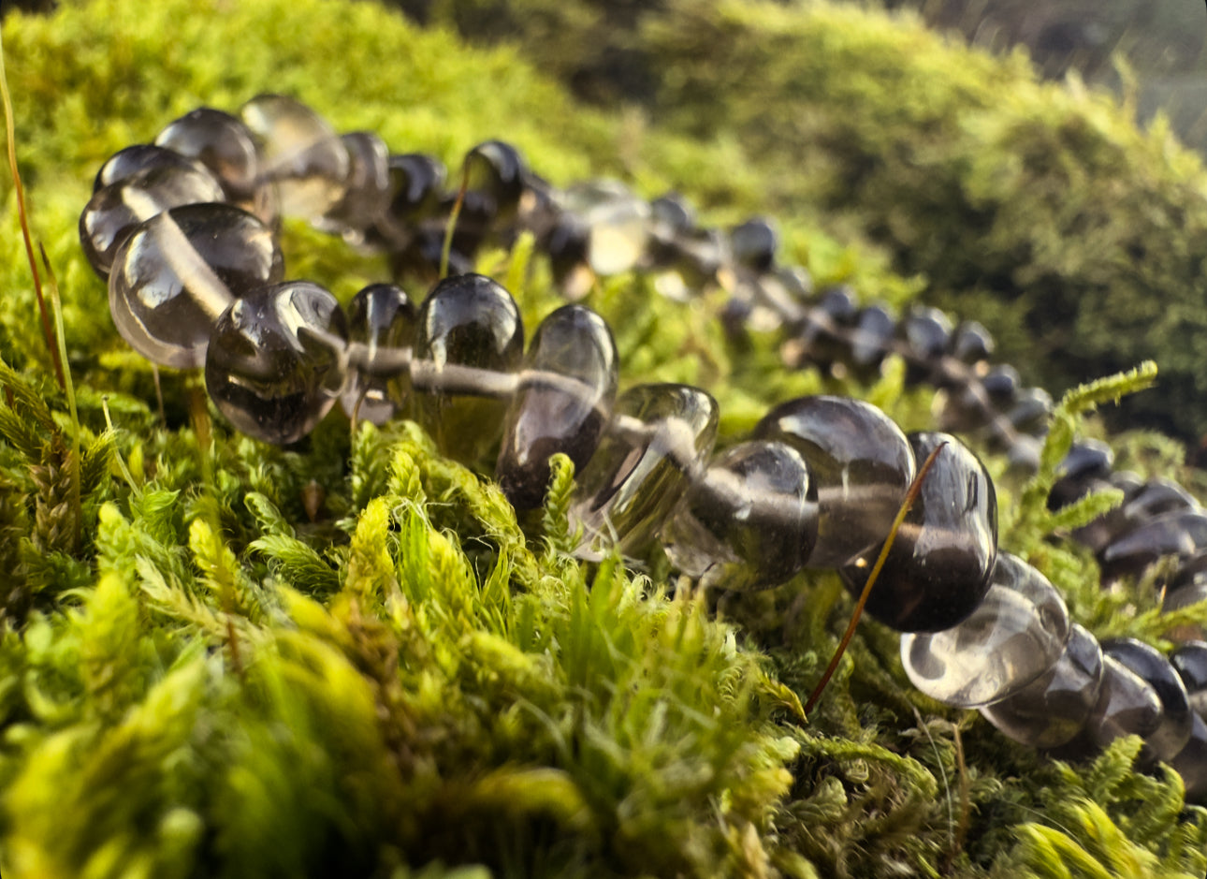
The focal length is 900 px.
Query: How far away does the dark translucent bead near [558, 402] sit from the point where this was shot, in centimeters? A rough figure will do.
Result: 4
Query: What's the z-distance of the thin brown stem near [873, 575] from the camera, in centimeters? A rough figure will do.
Result: 3
